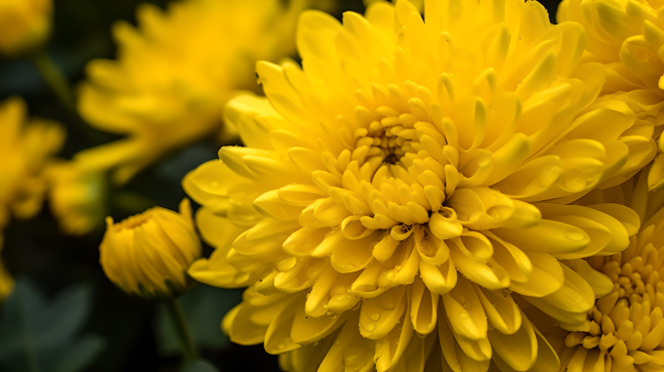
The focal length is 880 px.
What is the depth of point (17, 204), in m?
0.245
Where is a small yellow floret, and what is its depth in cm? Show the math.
Position in the image: (151, 252)
Endpoints: (103, 271), (194, 232)
Span in the image = √((194 - 103)² + (271 - 232)²) = 99 px
True span ≈ 1.8 cm
Distance = focal length · true span / span in the image = 880 · 1.8 / 99 = 16.0 cm
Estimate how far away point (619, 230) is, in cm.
13.2
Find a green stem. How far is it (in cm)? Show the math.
Position in the image: (182, 328)
Endpoints: (171, 300), (192, 359)
Span in the image = √((192 - 171)² + (359 - 300)²) = 63 px
True span ≈ 1.2 cm
Distance = focal length · true span / span in the image = 880 · 1.2 / 63 = 16.8 cm
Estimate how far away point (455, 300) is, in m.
0.138
